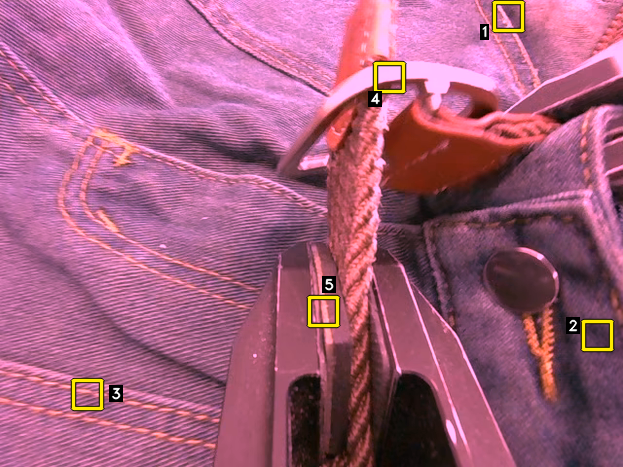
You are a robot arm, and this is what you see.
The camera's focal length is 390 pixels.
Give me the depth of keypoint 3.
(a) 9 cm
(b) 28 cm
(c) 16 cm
a

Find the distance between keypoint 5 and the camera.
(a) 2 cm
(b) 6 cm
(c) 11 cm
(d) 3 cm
b

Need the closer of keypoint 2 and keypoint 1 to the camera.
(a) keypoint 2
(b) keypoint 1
a

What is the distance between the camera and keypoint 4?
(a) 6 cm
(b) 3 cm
a

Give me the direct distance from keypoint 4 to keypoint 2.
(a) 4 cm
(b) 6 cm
b

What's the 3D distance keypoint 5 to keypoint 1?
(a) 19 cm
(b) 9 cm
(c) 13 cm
a

